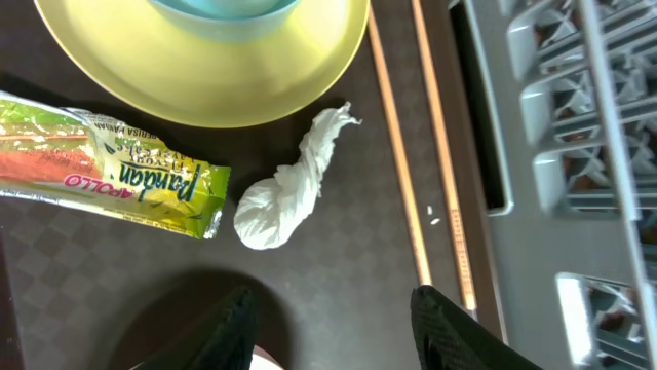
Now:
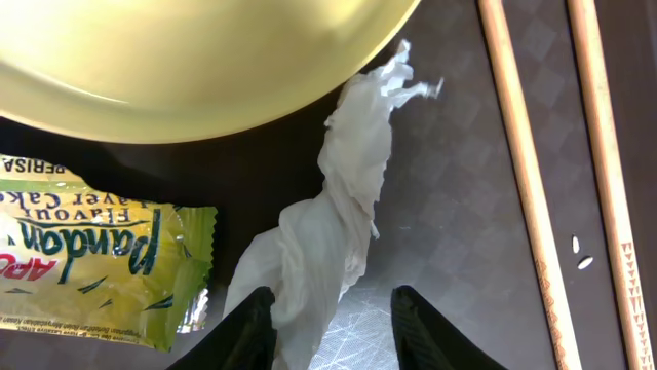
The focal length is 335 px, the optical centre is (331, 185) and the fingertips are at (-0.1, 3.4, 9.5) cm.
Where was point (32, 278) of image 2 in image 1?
[123, 197]
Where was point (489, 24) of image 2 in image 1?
[382, 88]
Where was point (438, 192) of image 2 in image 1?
[353, 173]
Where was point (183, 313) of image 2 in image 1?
[207, 223]
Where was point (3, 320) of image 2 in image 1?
[115, 211]
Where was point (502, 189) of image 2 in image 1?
[388, 175]
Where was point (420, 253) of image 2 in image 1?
[342, 206]
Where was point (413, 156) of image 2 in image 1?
[341, 153]
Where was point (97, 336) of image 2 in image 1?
[162, 226]
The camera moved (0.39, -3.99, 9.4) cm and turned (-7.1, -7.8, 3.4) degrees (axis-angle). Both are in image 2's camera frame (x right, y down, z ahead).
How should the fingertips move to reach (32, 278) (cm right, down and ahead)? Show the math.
Same point in image 1: (123, 197)
Lens distortion: small
With the camera's turn undone = (123, 197) rotated by (7.1, 7.8, -3.4) degrees = (181, 166)
Disparity in x = 181 - 32 = 149 px
Pixels from centre = 181 - 331 = -150 px
Depth = (focal length × move right - pixels from centre × move ahead) / disparity = (335 × 0.39 - (-150) × 9.4) / 149 = (130.65 - (-1410)) / 149 = 1540.65 / 149 = 10.3 cm
Right of the camera = (x - centre x) × depth / focal length = (32 - 331) × 10.3 / 335 = -9.2 cm
Down from the camera = (y - centre y) × depth / focal length = (278 - 185) × 10.3 / 335 = 2.9 cm
From the fingertips = (right, down, depth) - fingertips = (-9.2, 2.9, 10.3) - (-0.1, 3.4, 9.5) = (-9.1, -0.5, 0.8) cm
Is that point where the fingertips would close? no
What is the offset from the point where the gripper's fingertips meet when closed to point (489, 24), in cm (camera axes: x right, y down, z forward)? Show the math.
Same point in image 1: (382, 88)
Lens distortion: small
With the camera's turn undone = (382, 88) rotated by (7.1, 7.8, -3.4) degrees = (426, 33)
Disparity in x = 426 - 489 = -63 px
Pixels from centre = 426 - 331 = 95 px
Depth = (focal length × move right - pixels from centre × move ahead) / disparity = (335 × 0.39 - 95 × 9.4) / (-63) = (130.65 - 893) / (-63) = -762.35 / (-63) = 12.1 cm
Right of the camera = (x - centre x) × depth / focal length = (489 - 331) × 12.1 / 335 = 5.7 cm
Down from the camera = (y - centre y) × depth / focal length = (24 - 185) × 12.1 / 335 = -5.8 cm
From the fingertips = (right, down, depth) - fingertips = (5.7, -5.8, 12.1) - (-0.1, 3.4, 9.5) = (5.8, -9.2, 2.6) cm
Is that point where the fingertips would close? no
